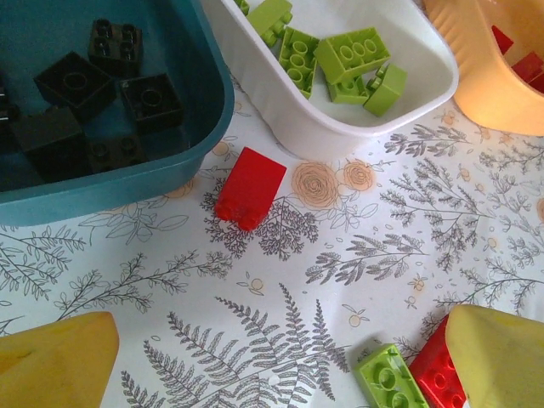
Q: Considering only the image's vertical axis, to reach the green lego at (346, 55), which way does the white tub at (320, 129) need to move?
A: Up.
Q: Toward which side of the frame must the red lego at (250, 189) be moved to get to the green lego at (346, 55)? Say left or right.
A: Right.
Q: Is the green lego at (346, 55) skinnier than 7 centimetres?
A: Yes.
